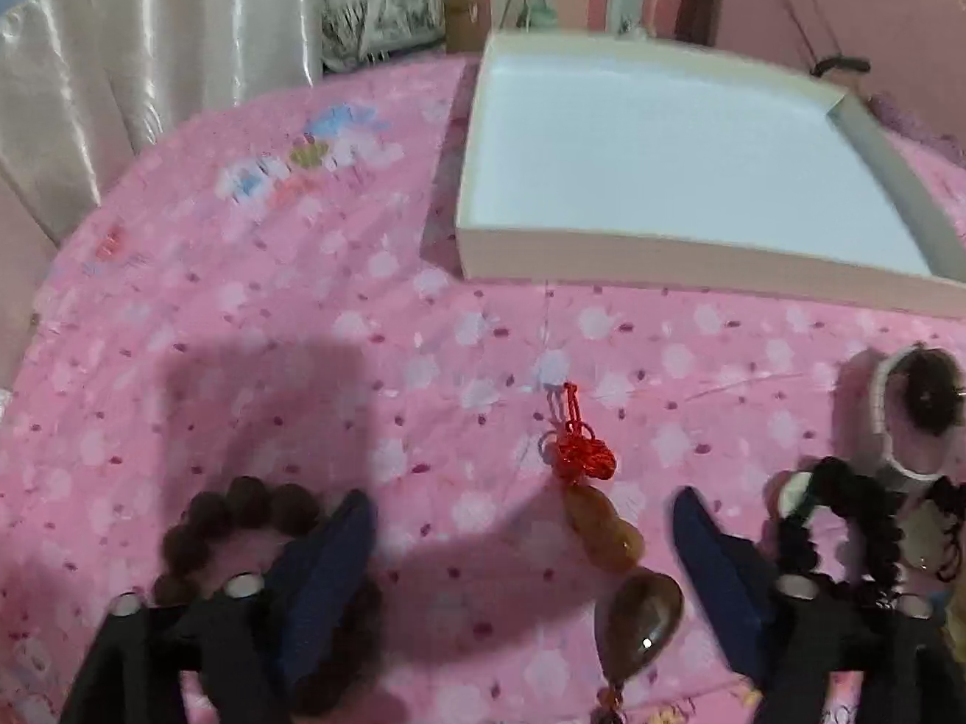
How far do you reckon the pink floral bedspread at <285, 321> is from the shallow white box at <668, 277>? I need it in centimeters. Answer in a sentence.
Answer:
Measured in 3D, the distance from the pink floral bedspread at <285, 321> to the shallow white box at <668, 277> is 17.5 centimeters.
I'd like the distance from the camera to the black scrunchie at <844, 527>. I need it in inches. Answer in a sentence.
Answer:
The camera is separated from the black scrunchie at <844, 527> by 5.7 inches.
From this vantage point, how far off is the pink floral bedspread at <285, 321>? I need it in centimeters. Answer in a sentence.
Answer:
In camera coordinates, the pink floral bedspread at <285, 321> has a depth of 18.8 centimeters.
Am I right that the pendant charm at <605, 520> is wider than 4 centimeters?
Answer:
no
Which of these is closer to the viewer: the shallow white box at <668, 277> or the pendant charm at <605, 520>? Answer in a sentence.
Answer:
Between the shallow white box at <668, 277> and the pendant charm at <605, 520>, the one closer to the camera is the pendant charm.
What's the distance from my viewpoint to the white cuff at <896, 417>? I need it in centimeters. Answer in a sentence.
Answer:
The estimated depth of the white cuff at <896, 417> from the camera is 16.7 centimeters.
